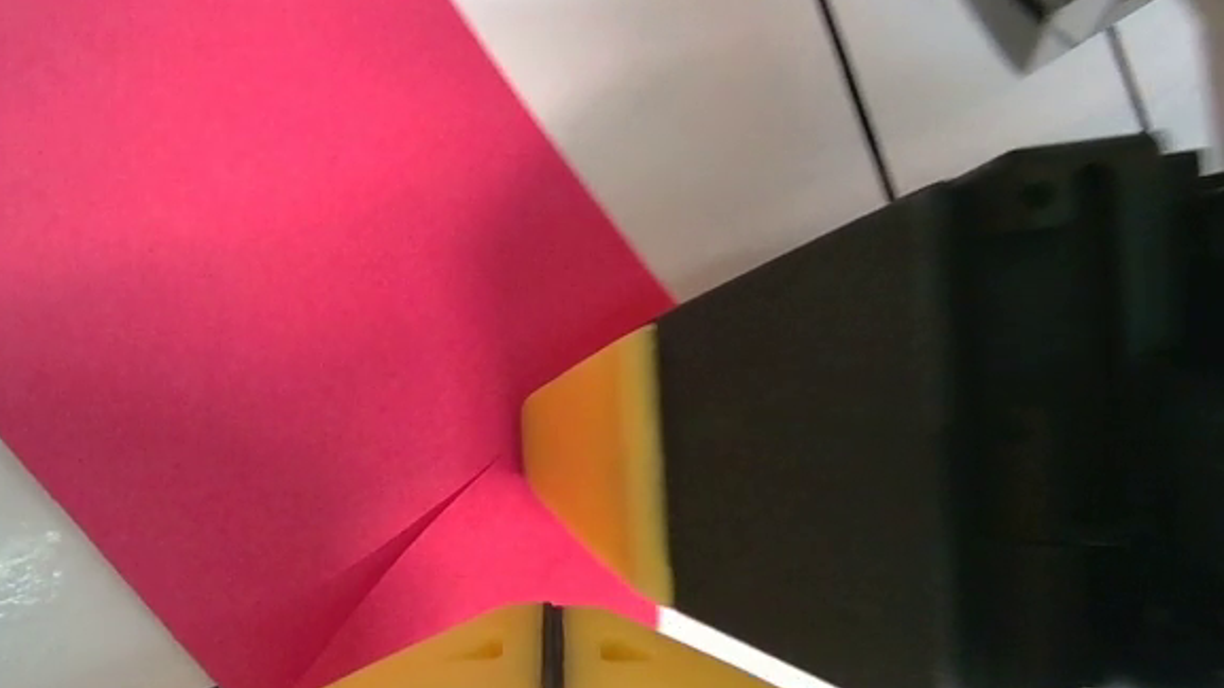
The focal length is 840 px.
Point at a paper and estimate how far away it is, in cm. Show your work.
Position in the image: (221, 219)
Opposite edges: (24, 461), (518, 105)
Size in pixels = sqrt((518 - 24)^2 + (461 - 105)^2) = 609 px
Real size: about 9.4 cm
Distance from the camera = focal length * real size / size in pixels = 840 * 9.4 / 609 = 13.0 cm
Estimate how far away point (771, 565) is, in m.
0.10
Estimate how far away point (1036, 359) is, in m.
0.09
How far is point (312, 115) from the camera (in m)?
0.13
